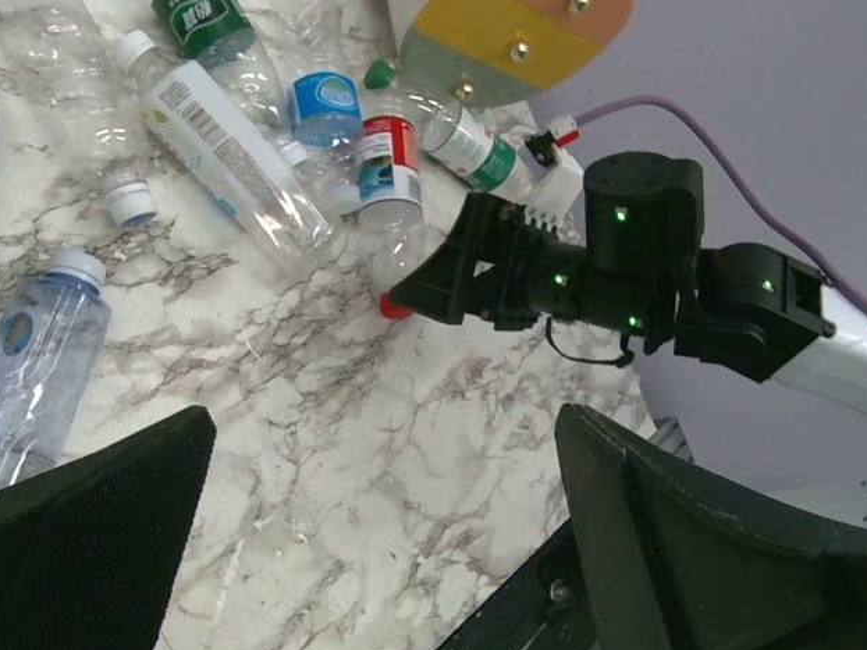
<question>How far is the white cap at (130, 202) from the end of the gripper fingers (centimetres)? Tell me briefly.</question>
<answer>roughly 33.5 centimetres</answer>
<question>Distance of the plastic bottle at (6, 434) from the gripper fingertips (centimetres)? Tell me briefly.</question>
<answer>Close to 28.1 centimetres.</answer>
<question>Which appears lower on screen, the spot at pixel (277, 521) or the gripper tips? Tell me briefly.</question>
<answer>The spot at pixel (277, 521) is lower in the photo.</answer>
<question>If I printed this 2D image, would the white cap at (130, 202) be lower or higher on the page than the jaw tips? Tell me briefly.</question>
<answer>The white cap at (130, 202) is higher in the 2D image.</answer>
